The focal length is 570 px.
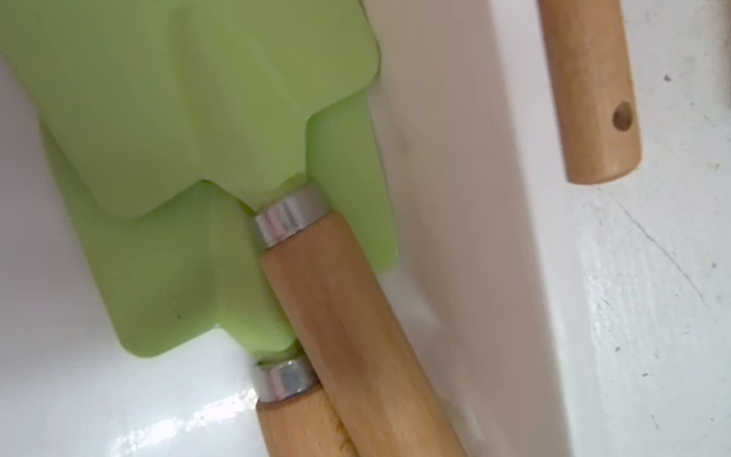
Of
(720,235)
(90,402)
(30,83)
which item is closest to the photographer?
(30,83)

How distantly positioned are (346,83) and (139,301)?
0.226ft

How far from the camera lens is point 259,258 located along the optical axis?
138mm

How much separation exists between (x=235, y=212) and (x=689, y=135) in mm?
133

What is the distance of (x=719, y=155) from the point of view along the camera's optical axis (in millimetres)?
170

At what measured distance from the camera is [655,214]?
0.557 feet

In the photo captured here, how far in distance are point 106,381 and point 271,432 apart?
0.043m

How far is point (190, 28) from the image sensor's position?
0.124 metres

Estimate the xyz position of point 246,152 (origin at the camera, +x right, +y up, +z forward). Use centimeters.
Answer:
(-2.7, 1.7, 13.1)

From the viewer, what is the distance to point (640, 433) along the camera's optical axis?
186mm

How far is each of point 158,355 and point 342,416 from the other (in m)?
0.047

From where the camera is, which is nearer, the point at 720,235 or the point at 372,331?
the point at 372,331

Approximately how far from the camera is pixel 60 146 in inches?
4.83

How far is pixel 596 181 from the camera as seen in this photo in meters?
0.147

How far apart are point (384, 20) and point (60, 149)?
7.6 cm

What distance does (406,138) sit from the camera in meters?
0.131

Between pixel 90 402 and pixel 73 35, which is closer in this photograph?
pixel 73 35

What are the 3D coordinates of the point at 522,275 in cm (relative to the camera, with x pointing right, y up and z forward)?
(2.7, -0.7, 9.7)

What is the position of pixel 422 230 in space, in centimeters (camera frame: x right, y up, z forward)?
(1.4, 0.0, 13.7)

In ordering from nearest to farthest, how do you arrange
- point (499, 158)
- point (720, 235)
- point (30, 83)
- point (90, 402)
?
1. point (499, 158)
2. point (30, 83)
3. point (90, 402)
4. point (720, 235)

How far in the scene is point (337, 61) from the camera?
13.0 cm

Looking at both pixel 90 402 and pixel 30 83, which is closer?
pixel 30 83

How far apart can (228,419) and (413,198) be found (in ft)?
0.243
